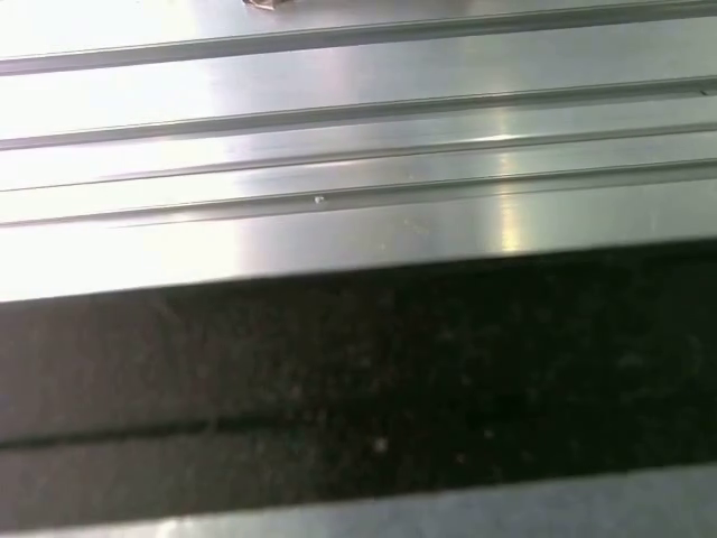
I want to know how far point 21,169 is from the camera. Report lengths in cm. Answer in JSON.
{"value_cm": 20.7}
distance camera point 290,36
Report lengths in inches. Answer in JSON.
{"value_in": 8.3}
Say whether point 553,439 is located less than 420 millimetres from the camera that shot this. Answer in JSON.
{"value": true}
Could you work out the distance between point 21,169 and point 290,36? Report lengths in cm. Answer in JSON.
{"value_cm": 14.2}
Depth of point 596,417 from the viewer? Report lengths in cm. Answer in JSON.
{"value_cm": 17.1}
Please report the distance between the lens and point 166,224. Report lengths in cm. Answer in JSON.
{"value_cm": 20.8}
